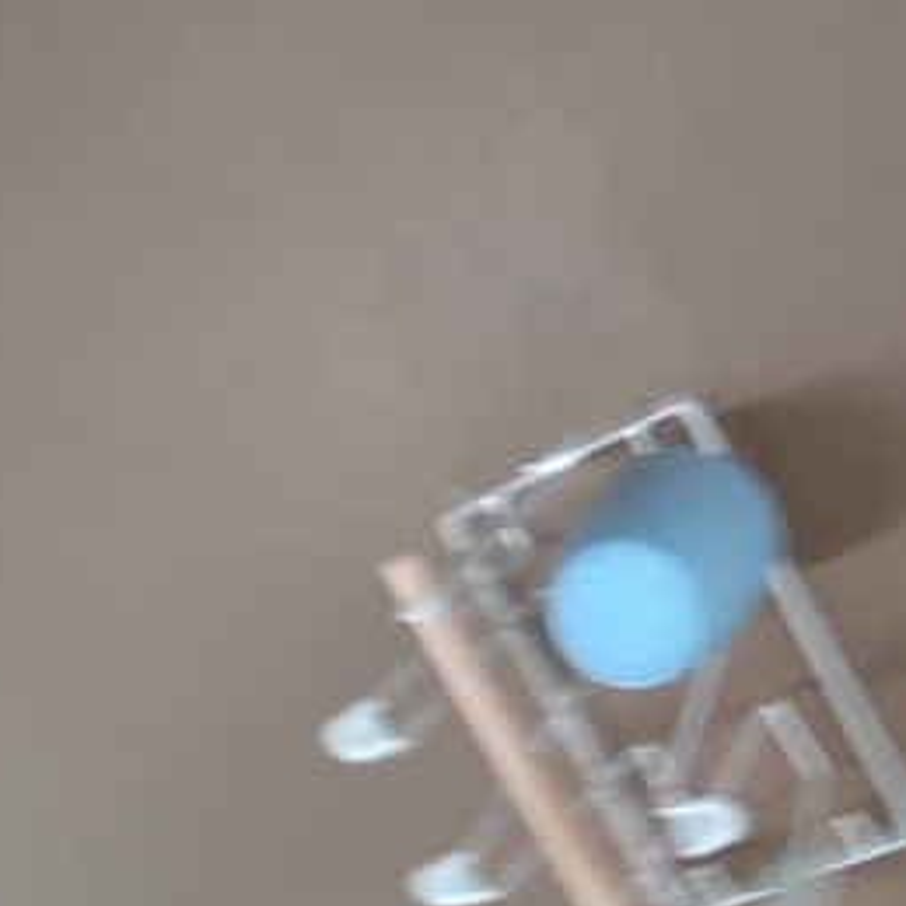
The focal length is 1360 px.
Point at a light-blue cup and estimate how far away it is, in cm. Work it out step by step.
Location: (662, 571)
Opposite edges: (588, 511), (735, 629)
Size in the image = √((735 - 588)² + (629 - 511)²) = 189 px
Actual size ≈ 6.5 cm
Distance = focal length × actual size / size in the image = 1360 × 6.5 / 189 = 46.8 cm
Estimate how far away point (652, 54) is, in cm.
55.0
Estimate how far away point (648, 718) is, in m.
0.65
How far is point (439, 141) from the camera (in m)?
0.58
